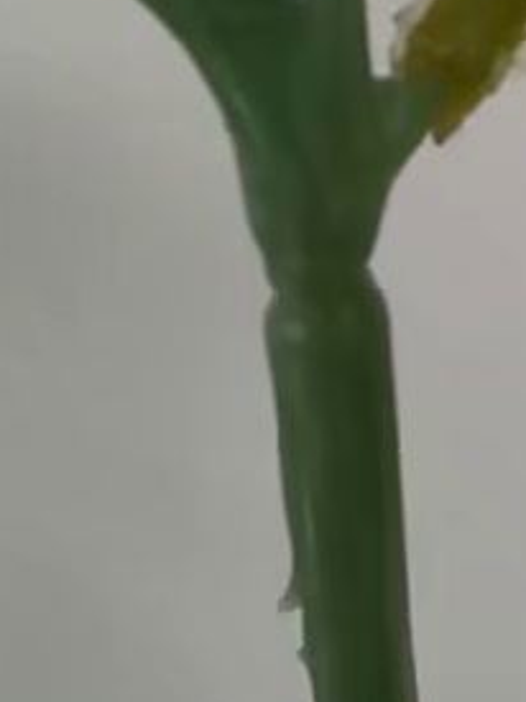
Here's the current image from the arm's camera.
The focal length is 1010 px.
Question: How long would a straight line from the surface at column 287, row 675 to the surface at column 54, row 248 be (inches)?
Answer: 7.2 inches.

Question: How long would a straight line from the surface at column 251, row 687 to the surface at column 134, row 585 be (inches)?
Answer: 2.3 inches.

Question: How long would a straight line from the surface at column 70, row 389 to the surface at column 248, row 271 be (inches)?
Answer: 3.4 inches.

